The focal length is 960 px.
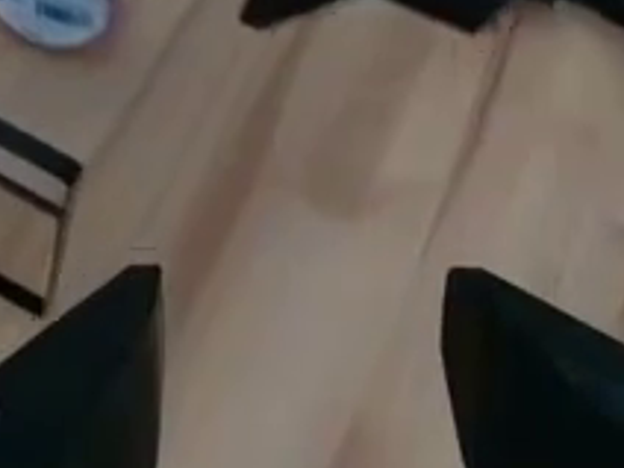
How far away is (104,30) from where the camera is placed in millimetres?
433

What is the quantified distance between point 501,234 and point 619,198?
0.102 m

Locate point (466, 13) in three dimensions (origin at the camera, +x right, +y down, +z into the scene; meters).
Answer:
(0.043, -0.062, 0.267)

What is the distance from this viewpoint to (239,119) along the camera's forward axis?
0.615 m

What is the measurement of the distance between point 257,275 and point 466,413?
481mm

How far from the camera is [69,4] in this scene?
383 mm

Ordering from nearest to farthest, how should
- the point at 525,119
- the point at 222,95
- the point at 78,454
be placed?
1. the point at 78,454
2. the point at 222,95
3. the point at 525,119

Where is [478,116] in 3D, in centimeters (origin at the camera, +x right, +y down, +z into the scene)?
(11.5, -8.3, 67.6)

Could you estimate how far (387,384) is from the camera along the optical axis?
1.906 feet

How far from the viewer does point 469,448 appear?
0.101 metres

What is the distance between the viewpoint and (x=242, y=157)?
1.986 ft

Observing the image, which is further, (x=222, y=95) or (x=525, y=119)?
(x=525, y=119)

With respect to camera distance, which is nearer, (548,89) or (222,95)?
(222,95)

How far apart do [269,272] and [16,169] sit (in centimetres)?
21.9

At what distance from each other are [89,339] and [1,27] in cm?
37.0

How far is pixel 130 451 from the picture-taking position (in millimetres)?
85

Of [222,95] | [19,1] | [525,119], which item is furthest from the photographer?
[525,119]

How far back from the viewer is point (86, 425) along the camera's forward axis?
0.070 m

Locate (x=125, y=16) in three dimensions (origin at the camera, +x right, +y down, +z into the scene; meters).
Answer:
(-0.089, -0.103, 0.440)

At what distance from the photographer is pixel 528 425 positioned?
0.087 metres

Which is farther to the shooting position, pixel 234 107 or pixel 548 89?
pixel 548 89

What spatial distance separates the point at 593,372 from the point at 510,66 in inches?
25.45

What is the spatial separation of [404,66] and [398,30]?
29 millimetres
